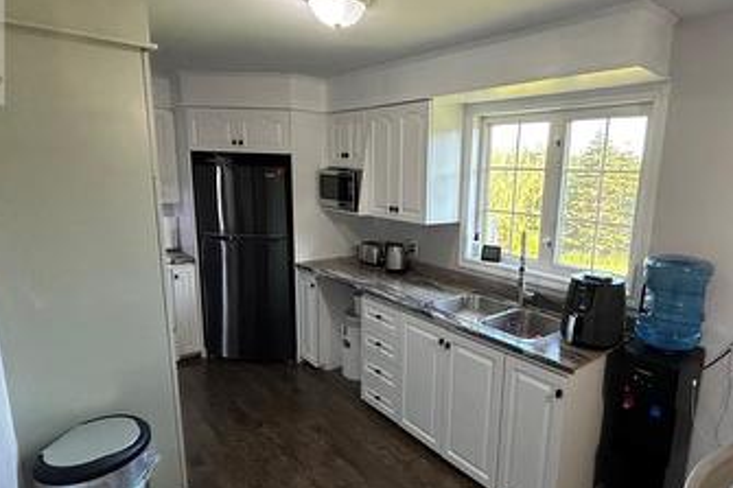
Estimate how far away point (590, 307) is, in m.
2.100
